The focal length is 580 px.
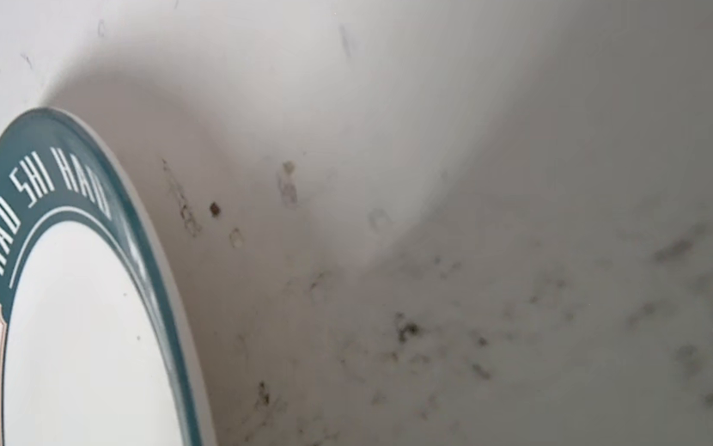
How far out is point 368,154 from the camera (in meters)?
0.10

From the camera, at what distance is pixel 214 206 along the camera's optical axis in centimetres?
12.1

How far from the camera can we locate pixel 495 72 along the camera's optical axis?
0.284 feet

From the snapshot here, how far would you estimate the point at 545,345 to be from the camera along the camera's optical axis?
0.08 meters

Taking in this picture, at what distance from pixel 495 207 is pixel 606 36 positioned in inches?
0.90

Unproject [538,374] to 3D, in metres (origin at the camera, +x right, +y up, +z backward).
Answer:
(0.023, -0.019, -0.084)

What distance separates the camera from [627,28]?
0.08 metres

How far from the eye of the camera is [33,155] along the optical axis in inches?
5.47

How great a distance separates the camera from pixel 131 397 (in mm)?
129

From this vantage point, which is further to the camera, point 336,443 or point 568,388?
point 336,443

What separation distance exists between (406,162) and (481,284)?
21 mm

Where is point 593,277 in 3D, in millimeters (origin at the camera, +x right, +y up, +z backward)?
(28, -7, -80)

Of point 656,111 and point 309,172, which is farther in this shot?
point 309,172

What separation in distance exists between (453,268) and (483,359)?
0.01 m

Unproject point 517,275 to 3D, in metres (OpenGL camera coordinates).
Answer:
(0.021, -0.007, -0.085)

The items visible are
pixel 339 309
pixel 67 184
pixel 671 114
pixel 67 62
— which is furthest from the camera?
pixel 67 62

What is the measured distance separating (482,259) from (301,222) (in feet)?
0.11

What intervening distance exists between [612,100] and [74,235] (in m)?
0.12

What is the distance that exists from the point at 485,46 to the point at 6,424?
0.18 metres

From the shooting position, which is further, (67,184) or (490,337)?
(67,184)

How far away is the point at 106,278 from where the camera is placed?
0.430 feet

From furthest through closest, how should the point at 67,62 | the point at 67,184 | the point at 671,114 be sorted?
1. the point at 67,62
2. the point at 67,184
3. the point at 671,114

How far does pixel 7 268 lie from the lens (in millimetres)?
160
